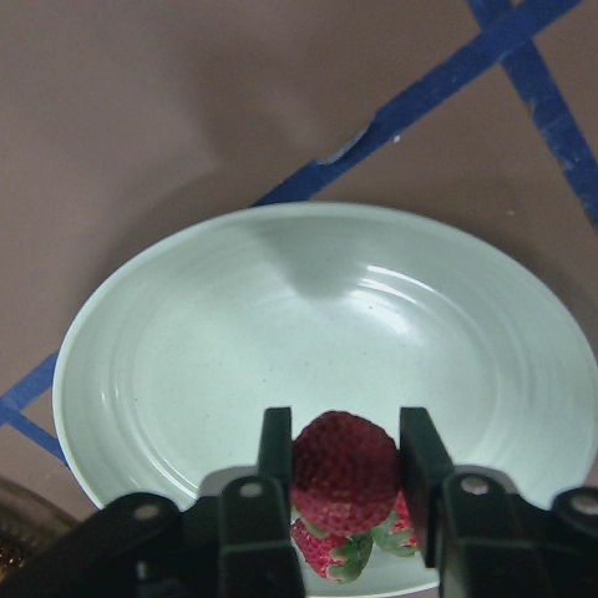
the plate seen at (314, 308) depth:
0.20 m
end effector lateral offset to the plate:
Left by 0.01 m
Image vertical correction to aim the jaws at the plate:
Up
